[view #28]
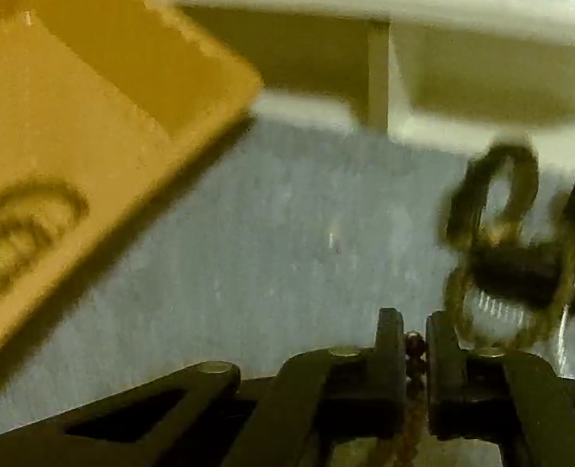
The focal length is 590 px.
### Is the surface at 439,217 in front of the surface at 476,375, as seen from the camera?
no

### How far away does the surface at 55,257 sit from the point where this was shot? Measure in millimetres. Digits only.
239

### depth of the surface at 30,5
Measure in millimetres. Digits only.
372

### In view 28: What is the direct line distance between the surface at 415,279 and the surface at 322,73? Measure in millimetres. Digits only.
228

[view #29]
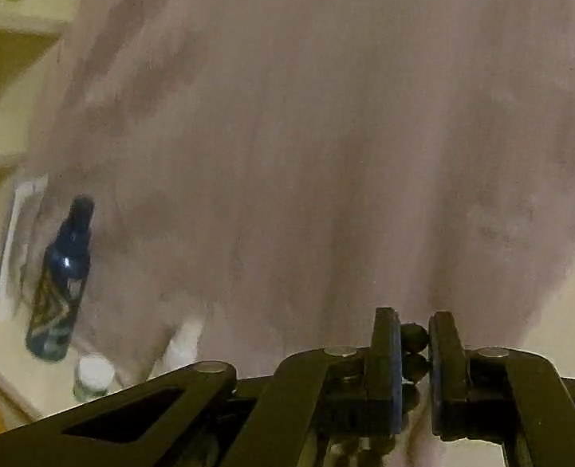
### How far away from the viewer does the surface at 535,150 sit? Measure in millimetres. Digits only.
341

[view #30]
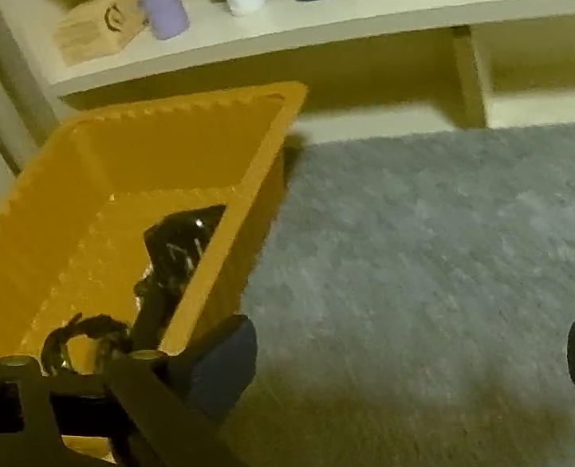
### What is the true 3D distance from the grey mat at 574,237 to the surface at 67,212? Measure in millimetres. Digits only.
350

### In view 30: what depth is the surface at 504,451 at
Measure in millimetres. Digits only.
223

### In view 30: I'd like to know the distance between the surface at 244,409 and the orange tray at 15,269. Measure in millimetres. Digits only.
204

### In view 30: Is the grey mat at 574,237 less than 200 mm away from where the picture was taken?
no

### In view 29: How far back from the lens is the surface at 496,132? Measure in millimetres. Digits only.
346

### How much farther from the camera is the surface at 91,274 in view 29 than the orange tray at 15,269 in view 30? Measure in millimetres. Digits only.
107

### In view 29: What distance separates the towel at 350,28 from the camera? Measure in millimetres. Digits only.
368

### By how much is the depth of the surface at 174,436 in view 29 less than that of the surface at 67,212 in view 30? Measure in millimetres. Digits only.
359

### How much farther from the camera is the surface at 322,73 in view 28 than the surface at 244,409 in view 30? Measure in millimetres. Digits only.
152

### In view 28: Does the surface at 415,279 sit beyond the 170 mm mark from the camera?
yes

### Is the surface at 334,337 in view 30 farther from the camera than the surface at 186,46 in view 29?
no

